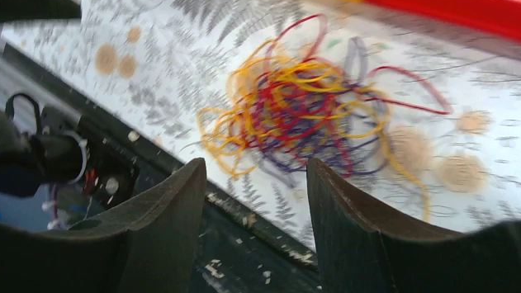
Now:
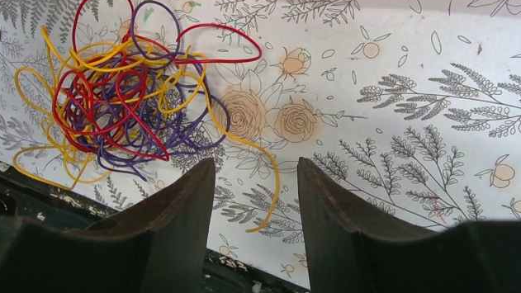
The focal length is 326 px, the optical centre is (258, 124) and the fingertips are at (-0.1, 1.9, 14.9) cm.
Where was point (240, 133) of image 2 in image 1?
[400, 169]
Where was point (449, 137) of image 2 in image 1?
out of view
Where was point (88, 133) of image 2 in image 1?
[264, 134]
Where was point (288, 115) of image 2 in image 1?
[452, 166]
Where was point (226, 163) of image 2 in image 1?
[375, 191]
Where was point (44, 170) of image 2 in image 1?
[181, 151]
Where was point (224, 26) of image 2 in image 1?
[409, 74]
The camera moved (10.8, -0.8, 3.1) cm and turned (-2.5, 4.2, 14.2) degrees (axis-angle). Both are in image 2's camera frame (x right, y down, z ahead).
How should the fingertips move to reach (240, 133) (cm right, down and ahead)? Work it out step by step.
Same point in image 1: (400, 169)
Lens distortion: small
With the camera's turn undone = (400, 169) rotated by (2.5, -4.2, -14.2) degrees = (377, 122)
Disparity in x = 377 - 240 = 137 px
Pixels from centre = 377 - 258 = 119 px
Depth = (focal length * move right - pixels from centre * move ahead) / disparity = (326 * 10.8 - 119 * 3.1) / 137 = (3520.8 - 368.9) / 137 = 3151.9 / 137 = 23.0 cm
Right of the camera = (x - centre x) * depth / focal length = (240 - 258) * 23.0 / 326 = -1.3 cm
Down from the camera = (y - centre y) * depth / focal length = (133 - 124) * 23.0 / 326 = 0.6 cm
Offset = (right, down, depth) - fingertips = (-1.3, 0.6, 23.0) - (-0.1, 1.9, 14.9) = (-1.2, -1.3, 8.1) cm
If I closed now, would that point be between the fingertips? no
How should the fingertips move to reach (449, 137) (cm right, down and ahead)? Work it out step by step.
Same point in image 1: out of view, so can't triangulate
Depth by eye ≈ 18.4 cm
Right of the camera = (x - centre x) * depth / focal length = (449 - 258) * 18.4 / 326 = 10.8 cm
Down from the camera = (y - centre y) * depth / focal length = (137 - 124) * 18.4 / 326 = 0.7 cm
Offset = (right, down, depth) - fingertips = (10.8, 0.7, 18.4) - (-0.1, 1.9, 14.9) = (10.9, -1.2, 3.5) cm
If I closed now, would that point be between the fingertips? no
